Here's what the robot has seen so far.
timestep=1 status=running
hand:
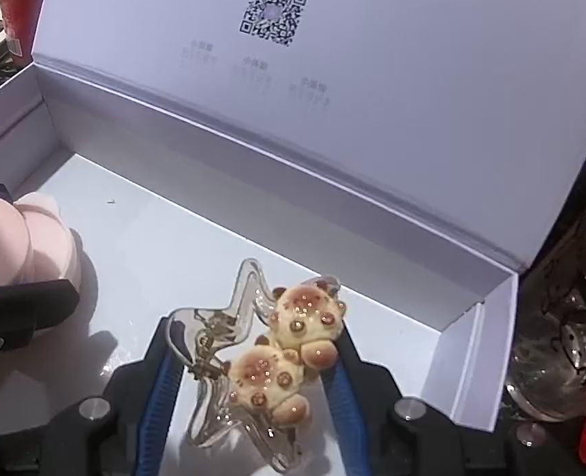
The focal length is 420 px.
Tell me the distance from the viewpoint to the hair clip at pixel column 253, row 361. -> 0.097 meters
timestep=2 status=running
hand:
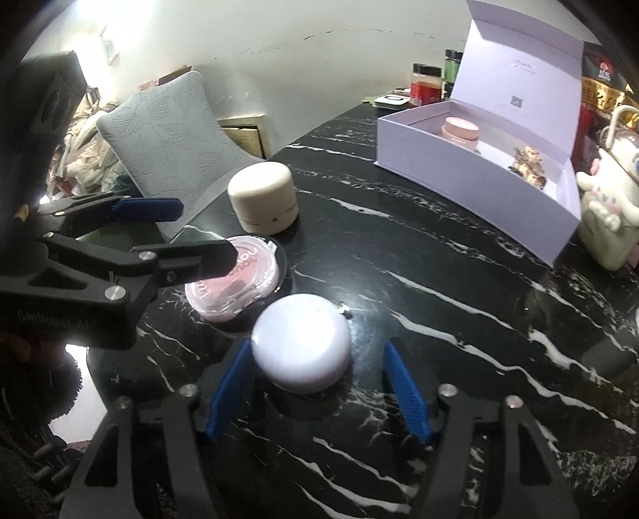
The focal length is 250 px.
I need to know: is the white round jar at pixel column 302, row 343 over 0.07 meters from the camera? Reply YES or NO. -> YES
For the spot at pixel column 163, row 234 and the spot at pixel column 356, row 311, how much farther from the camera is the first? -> 0.521 meters
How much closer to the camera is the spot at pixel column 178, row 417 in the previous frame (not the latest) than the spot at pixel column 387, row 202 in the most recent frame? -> 0.077 meters
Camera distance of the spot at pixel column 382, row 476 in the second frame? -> 0.093 meters
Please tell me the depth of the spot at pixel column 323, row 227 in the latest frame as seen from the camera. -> 0.205 meters
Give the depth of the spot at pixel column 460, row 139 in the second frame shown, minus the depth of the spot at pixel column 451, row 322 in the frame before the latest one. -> 0.088 meters
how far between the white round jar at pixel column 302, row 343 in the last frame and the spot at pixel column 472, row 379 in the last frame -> 0.105 meters
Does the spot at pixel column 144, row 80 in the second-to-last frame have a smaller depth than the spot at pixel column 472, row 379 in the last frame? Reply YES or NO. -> NO
